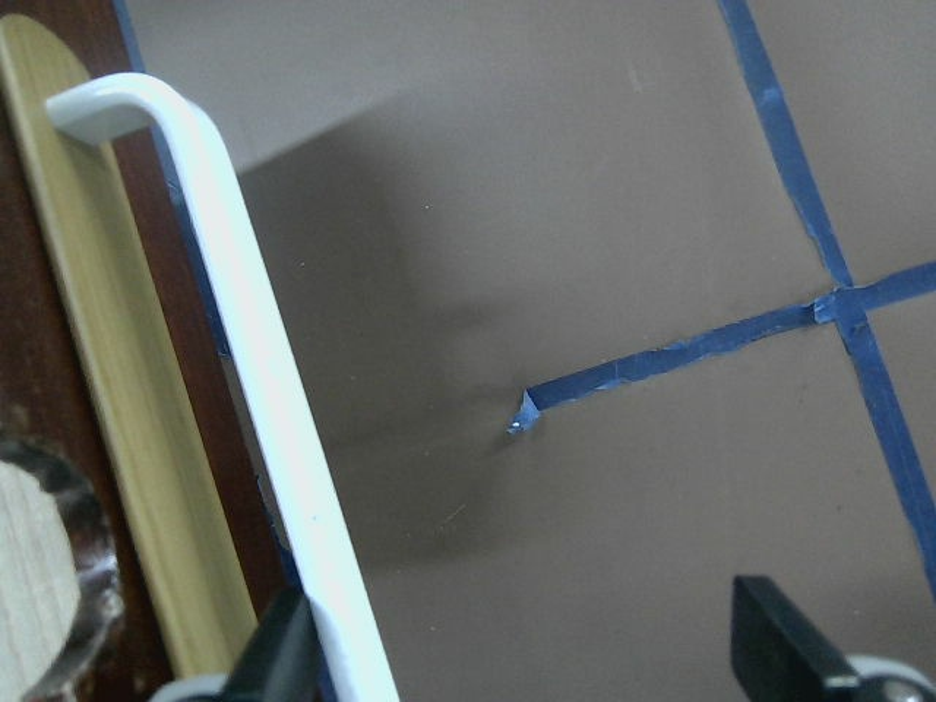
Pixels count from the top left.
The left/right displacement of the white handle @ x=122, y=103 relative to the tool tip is 0.09 meters left.
